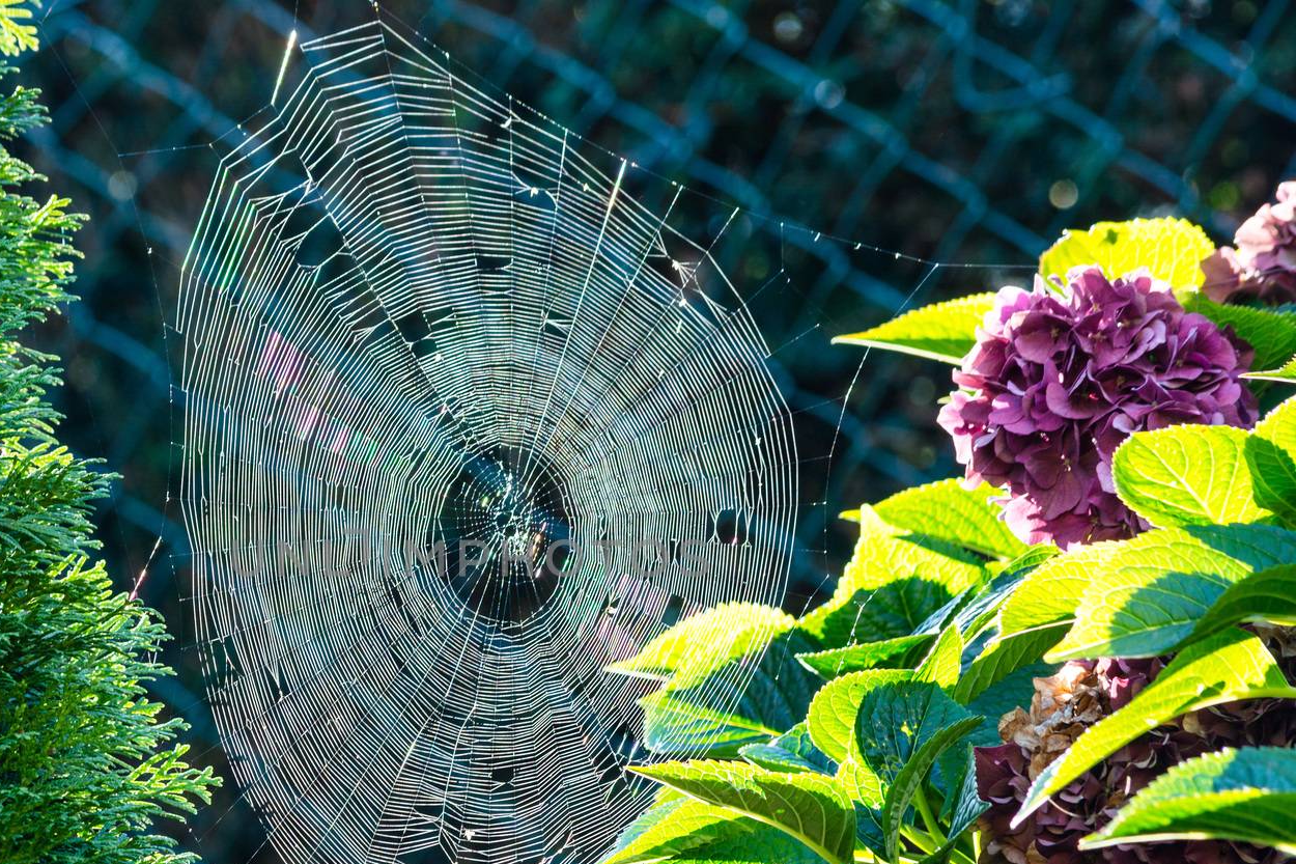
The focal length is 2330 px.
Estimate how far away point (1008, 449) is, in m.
1.094
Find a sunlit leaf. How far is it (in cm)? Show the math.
Location: (930, 329)
Edge pixels: (837, 343), (994, 306)
Size in pixels = √((994 - 837)² + (343 - 306)²) = 161 px
True size ≈ 8.6 cm
Distance from the camera = focal length × true size / size in pixels = 2330 × 8.6 / 161 = 124.5 cm
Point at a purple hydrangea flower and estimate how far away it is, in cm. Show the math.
Location: (1086, 395)
Edge pixels: (969, 472), (1205, 318)
Size in pixels = √((1205 - 969)² + (472 - 318)²) = 282 px
True size ≈ 13.1 cm
Distance from the camera = focal length × true size / size in pixels = 2330 × 13.1 / 282 = 108.2 cm
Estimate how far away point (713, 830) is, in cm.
109.4
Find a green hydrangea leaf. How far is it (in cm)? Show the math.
Location: (769, 800)
Edge pixels: (637, 767), (853, 829)
Size in pixels = √((853 - 637)² + (829 - 767)²) = 225 px
True size ≈ 10.1 cm
Distance from the camera = focal length × true size / size in pixels = 2330 × 10.1 / 225 = 104.6 cm
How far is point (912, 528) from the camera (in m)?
1.280
